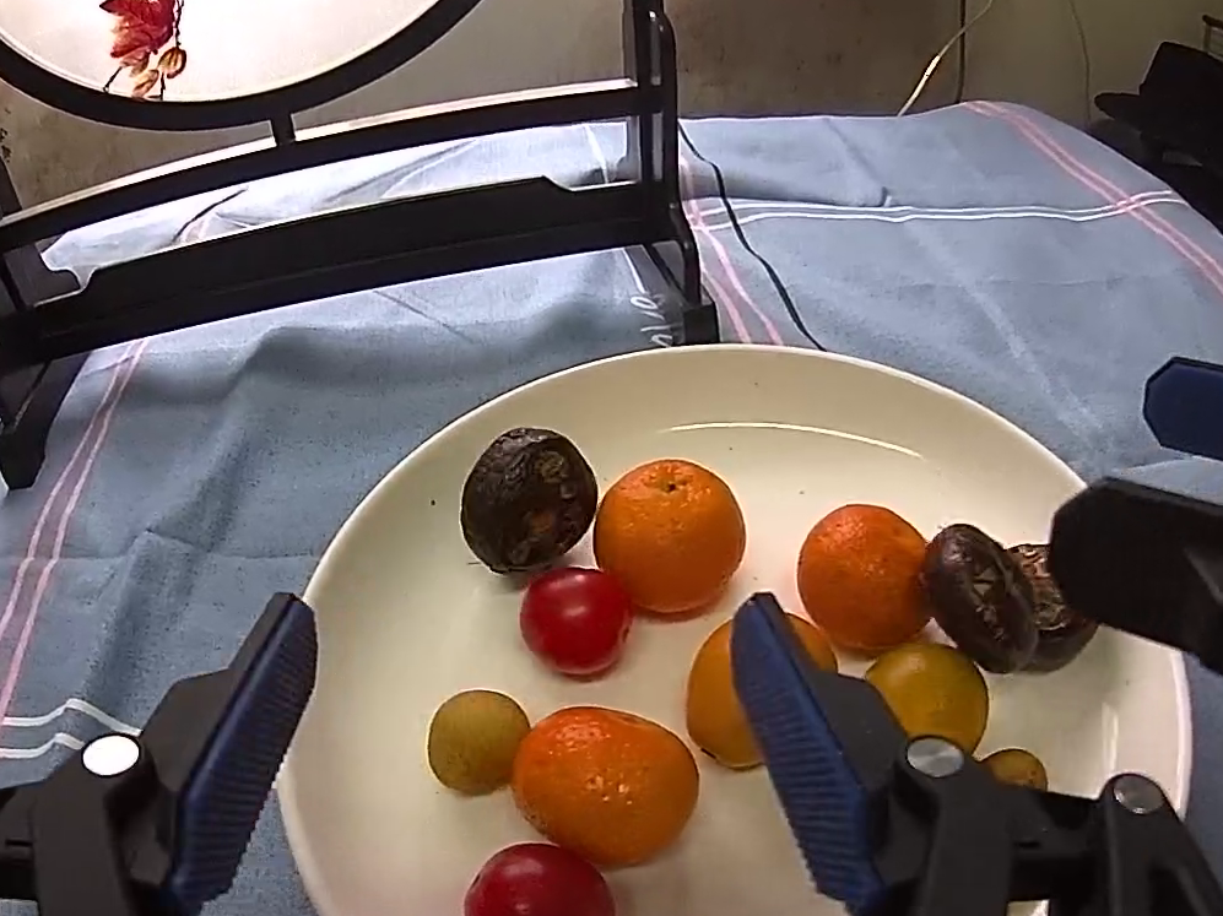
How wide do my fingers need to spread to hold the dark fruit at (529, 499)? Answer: approximately 0.038 m
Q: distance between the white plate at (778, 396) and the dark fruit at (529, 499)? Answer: approximately 0.110 m
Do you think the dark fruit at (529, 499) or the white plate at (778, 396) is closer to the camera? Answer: the dark fruit
